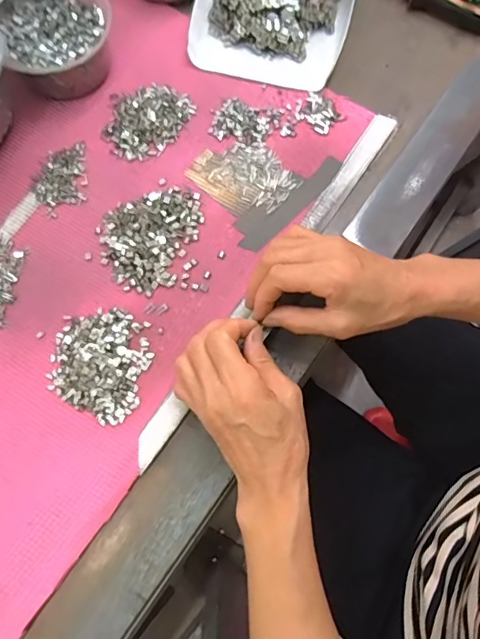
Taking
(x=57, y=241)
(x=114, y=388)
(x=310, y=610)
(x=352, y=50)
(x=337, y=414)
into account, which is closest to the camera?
(x=310, y=610)

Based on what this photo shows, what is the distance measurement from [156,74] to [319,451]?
1.475ft

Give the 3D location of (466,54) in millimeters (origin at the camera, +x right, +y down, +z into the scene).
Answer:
(235, -275, 469)

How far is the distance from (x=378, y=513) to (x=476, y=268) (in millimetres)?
312

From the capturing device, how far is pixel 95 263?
41.6 centimetres

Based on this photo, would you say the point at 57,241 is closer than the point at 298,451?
No

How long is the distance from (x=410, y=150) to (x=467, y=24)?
166 millimetres

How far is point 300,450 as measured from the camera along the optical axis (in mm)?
319

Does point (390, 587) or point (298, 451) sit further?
point (390, 587)

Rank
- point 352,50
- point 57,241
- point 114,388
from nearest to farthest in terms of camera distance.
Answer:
point 114,388 → point 57,241 → point 352,50

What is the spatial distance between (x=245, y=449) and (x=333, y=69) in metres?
0.375

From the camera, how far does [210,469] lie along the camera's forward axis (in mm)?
373

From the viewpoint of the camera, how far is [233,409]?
310 millimetres

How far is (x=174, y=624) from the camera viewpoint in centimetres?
93.8

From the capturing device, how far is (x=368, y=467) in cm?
54.1

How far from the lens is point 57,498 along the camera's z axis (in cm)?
36.1

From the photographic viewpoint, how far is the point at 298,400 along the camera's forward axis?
0.334 meters

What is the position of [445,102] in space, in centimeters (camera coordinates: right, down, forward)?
(20.4, -21.4, 45.0)

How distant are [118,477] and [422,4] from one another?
0.553 meters

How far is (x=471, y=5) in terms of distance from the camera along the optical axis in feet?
1.513

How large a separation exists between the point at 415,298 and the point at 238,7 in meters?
0.350

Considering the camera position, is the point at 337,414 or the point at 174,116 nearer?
the point at 174,116

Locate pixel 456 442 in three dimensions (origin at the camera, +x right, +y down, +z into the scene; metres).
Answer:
(0.248, 0.141, 0.521)
